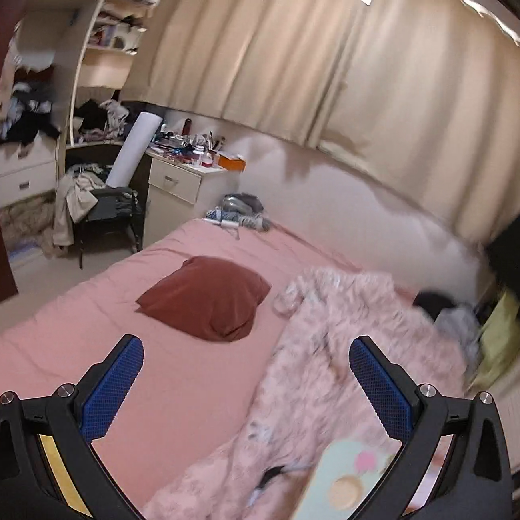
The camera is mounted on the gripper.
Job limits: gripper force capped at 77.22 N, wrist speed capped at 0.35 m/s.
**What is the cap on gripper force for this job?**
77.22 N

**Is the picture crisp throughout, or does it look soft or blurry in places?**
Soft and blurry in places

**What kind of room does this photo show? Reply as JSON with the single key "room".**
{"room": "bedroom"}

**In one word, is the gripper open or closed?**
Open

**Do you know how wide the dark red pillow located at (205, 299) is?**
34.9 cm

